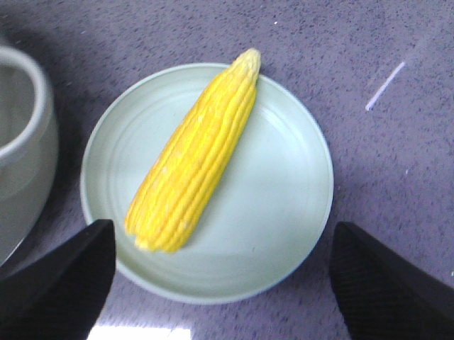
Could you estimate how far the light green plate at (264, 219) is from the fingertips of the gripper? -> roughly 6.8 in
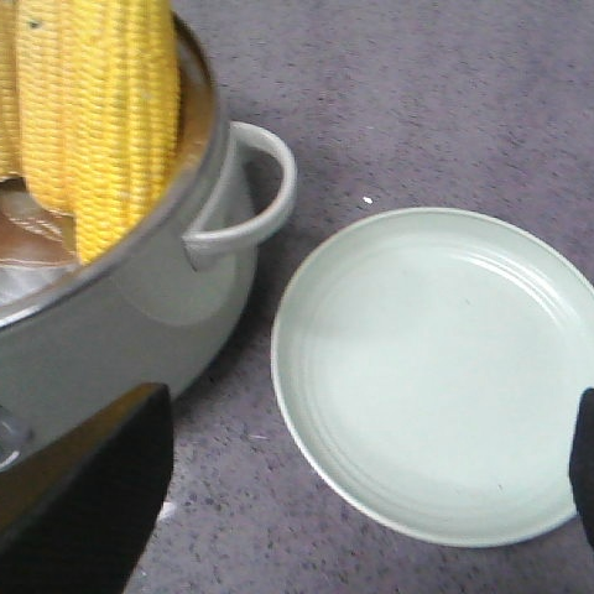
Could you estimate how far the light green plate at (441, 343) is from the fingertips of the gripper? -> roughly 9.6 in
